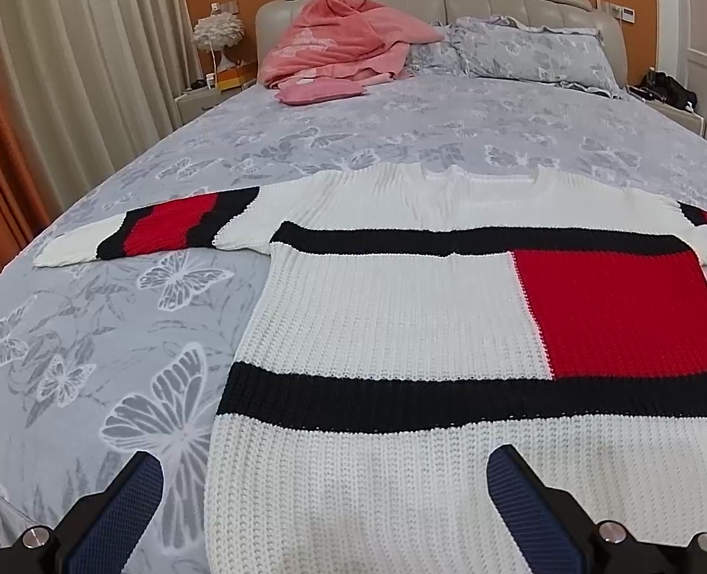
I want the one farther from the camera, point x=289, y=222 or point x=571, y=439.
I'd go with point x=289, y=222.
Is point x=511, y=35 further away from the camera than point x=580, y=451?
Yep
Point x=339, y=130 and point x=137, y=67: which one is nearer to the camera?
point x=339, y=130
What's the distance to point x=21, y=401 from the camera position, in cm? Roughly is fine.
Close to 26 cm.
